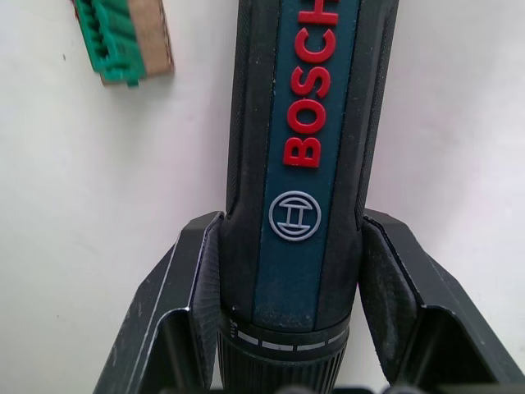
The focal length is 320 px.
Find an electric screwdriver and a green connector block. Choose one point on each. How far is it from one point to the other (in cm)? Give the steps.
Electric screwdriver: pixel (312, 57), depth: about 6.6 cm
Green connector block: pixel (107, 24), depth: about 8.4 cm
Offset in the image plane: about 5.4 cm
Depth offset = 8.4 - 6.6 = 1.8 cm
Total distance = sqrt(offset in the image plane^2 + depth offset^2) = sqrt(5.4^2 + 1.8^2) = 5.7 cm
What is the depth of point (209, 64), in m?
0.10
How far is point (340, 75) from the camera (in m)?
0.07
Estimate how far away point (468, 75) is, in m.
0.09
